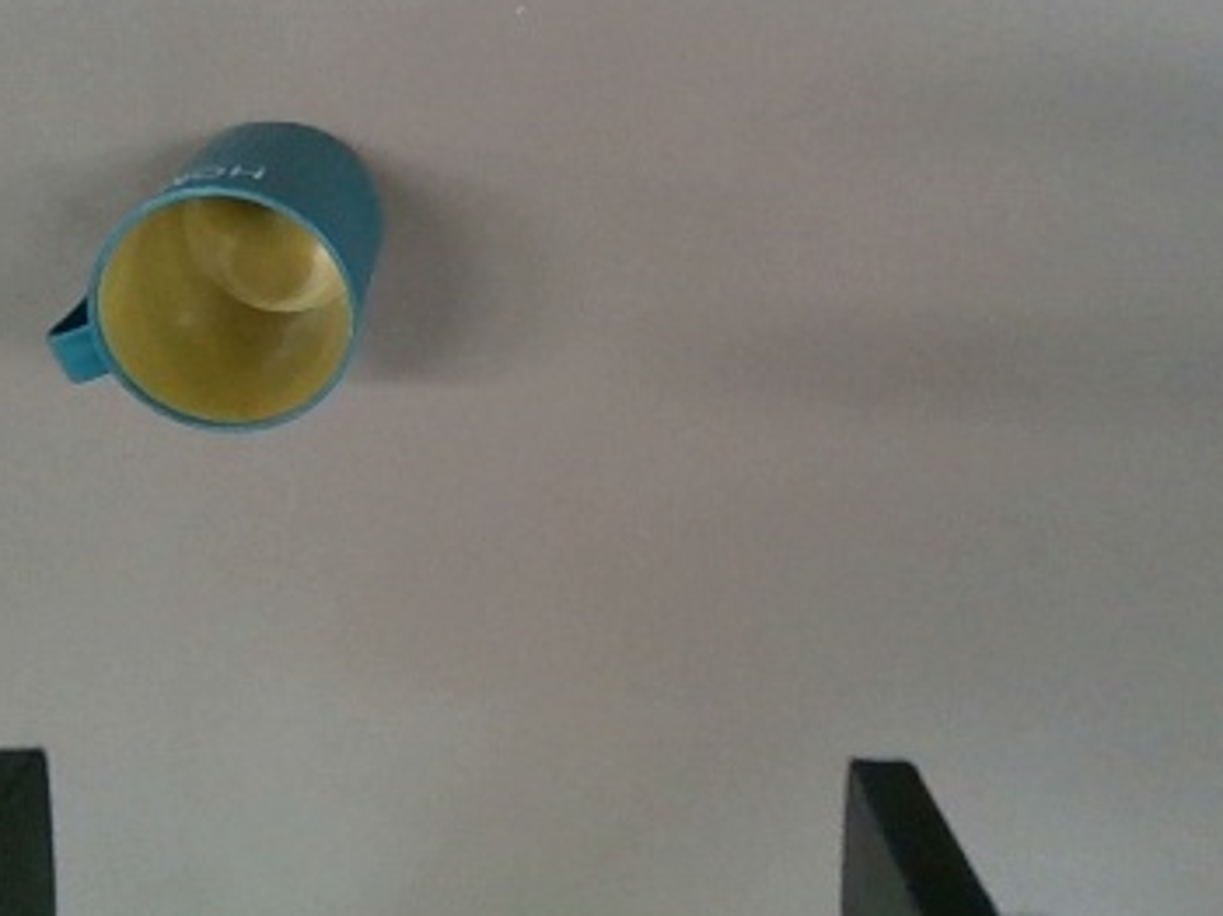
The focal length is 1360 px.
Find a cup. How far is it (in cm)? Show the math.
Pixel: (218, 309)
Edges: (172, 418), (286, 125)
Size in the image = √((286 - 172)² + (418 - 125)²) = 314 px
True size ≈ 10.9 cm
Distance from the camera = focal length · true size / size in the image = 1360 · 10.9 / 314 = 47.2 cm
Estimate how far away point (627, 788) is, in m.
0.603
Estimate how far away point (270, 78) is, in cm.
48.6
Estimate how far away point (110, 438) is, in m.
0.540
